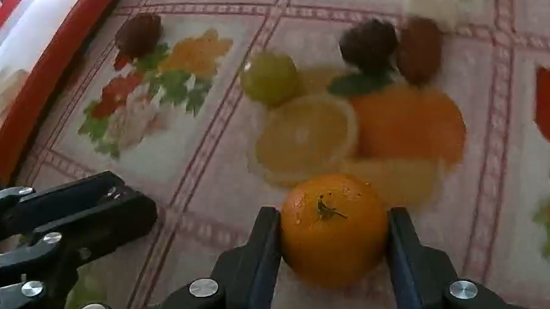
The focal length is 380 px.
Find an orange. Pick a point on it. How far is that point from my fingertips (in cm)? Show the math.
Where the fingertips would meet: at (332, 225), depth: about 12.9 cm
Orange: at (333, 217), depth: about 10.2 cm
Forward = object depth - fingertip depth = 10.2 - 12.9 = -2.7 cm
Right of the fingertips: about 0.0 cm
Down from the fingertips: about -1.0 cm
Straight-line distance = sqrt(forward^2 + right^2 + down^2) = sqrt((-2.7)^2 + 0.0^2 + (-1.0)^2) = 2.9 cm
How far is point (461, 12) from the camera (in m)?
0.18
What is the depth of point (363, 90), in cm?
16.5
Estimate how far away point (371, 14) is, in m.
0.19
